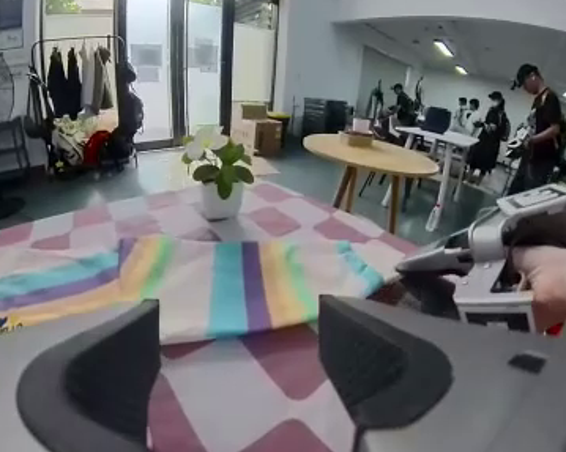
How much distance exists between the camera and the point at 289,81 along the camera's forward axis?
11.899 feet

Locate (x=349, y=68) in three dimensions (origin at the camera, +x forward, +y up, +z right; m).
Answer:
(4.488, 3.358, 1.564)

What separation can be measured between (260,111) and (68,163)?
2.659 m

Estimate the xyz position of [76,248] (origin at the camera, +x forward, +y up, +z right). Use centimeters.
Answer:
(25.7, -4.2, -28.0)

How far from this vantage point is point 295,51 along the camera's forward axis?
3.415m

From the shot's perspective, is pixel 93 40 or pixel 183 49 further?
pixel 183 49

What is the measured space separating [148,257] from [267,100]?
423.8cm

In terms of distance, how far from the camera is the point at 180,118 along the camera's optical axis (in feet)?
9.739

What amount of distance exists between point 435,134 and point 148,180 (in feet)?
8.819

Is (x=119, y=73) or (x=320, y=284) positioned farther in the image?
(x=119, y=73)

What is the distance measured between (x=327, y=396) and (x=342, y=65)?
553.3 centimetres

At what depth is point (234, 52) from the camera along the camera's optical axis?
3.005 meters

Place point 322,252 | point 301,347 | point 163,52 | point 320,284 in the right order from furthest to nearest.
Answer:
point 163,52
point 322,252
point 320,284
point 301,347

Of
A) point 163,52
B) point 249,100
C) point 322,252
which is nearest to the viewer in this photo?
point 322,252

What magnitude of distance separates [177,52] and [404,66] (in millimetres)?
6127

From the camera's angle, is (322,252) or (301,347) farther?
(322,252)

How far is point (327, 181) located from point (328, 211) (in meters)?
2.268

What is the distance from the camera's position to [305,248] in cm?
32.1

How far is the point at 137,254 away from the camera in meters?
0.265

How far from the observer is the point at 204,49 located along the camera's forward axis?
8.775ft

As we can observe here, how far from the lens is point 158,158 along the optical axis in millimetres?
2669

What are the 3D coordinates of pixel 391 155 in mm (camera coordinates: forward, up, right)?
(986, 295, 482)

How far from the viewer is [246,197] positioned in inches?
18.15
